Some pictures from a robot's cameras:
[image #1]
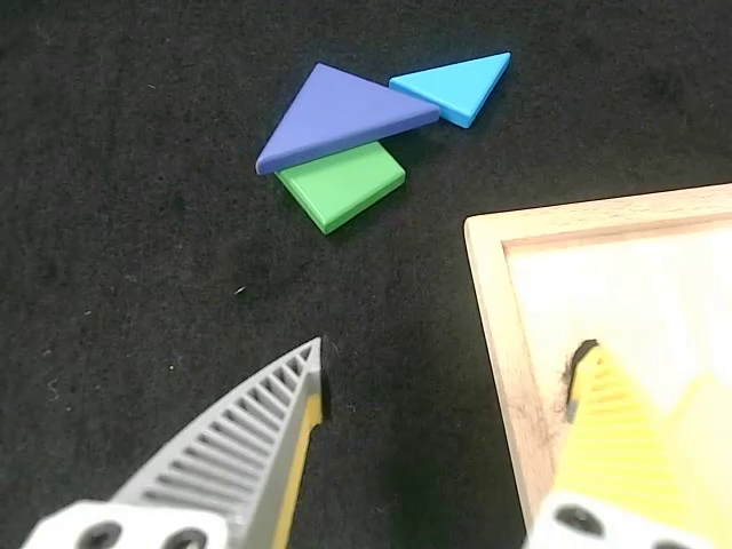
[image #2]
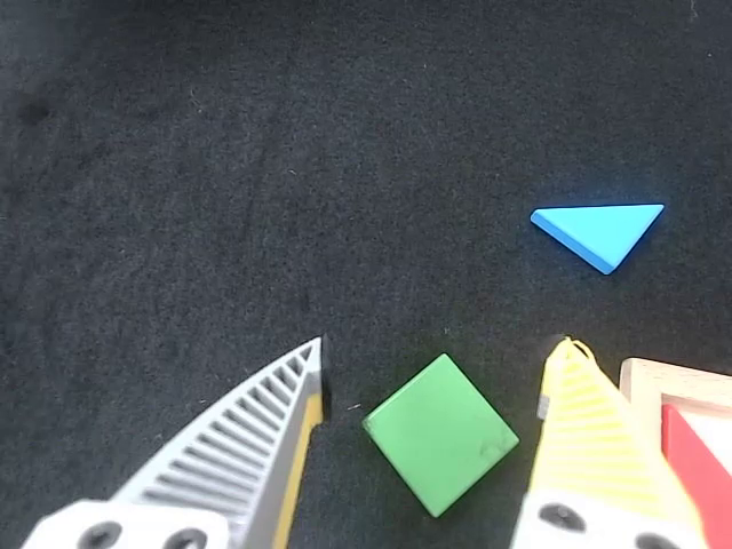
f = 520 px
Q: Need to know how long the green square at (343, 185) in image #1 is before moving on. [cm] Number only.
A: 3.5
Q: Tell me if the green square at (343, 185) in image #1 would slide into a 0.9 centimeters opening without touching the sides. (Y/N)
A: N
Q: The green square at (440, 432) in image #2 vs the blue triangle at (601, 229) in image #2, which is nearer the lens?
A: green square
